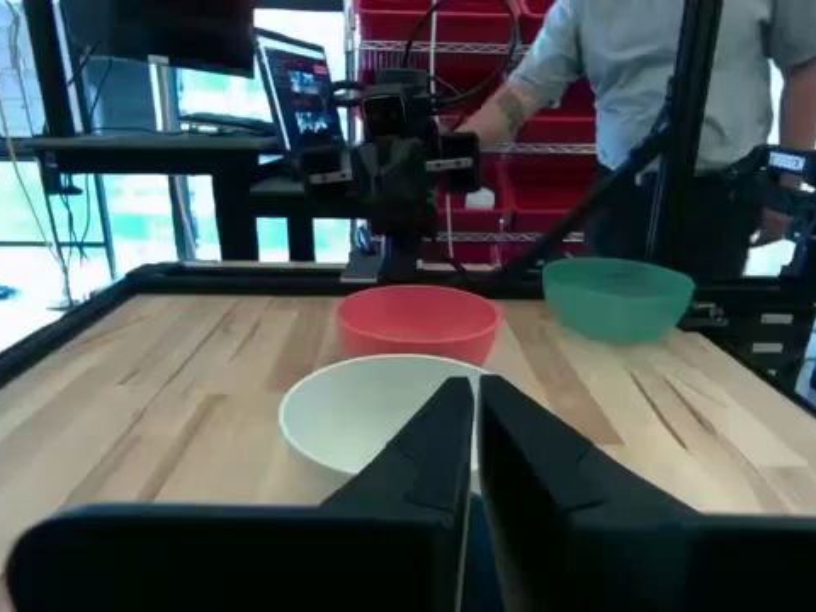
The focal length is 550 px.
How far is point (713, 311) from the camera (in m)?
0.789
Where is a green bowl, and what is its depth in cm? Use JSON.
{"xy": [614, 298], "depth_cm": 60.1}
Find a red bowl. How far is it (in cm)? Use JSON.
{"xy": [403, 320], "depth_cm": 56.0}
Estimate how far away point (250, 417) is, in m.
0.457
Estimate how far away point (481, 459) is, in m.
0.094
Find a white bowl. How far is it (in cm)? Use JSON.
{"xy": [351, 405], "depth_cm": 37.5}
